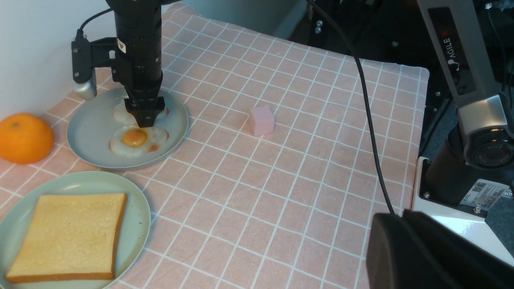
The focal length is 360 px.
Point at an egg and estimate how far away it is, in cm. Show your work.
Position in the image: (134, 141)
Opposite edges: (112, 137), (162, 145)
Size in pixels = √((162 − 112)² + (145 − 137)²) = 51 px
True size ≈ 8.5 cm
Distance from the camera = focal length × true size / size in pixels = 360 × 8.5 / 51 = 60.0 cm
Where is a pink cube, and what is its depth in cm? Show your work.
Position in the image: (261, 121)
Opposite edges: (257, 106), (265, 134)
Size in pixels = √((265 − 257)² + (134 − 106)²) = 29 px
True size ≈ 5.2 cm
Distance from the camera = focal length × true size / size in pixels = 360 × 5.2 / 29 = 64.6 cm
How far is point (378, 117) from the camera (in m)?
0.708
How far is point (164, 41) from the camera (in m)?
0.826
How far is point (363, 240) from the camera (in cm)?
52.2
